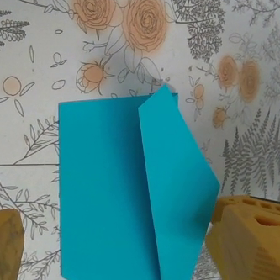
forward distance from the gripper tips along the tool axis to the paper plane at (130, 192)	4.0 inches.
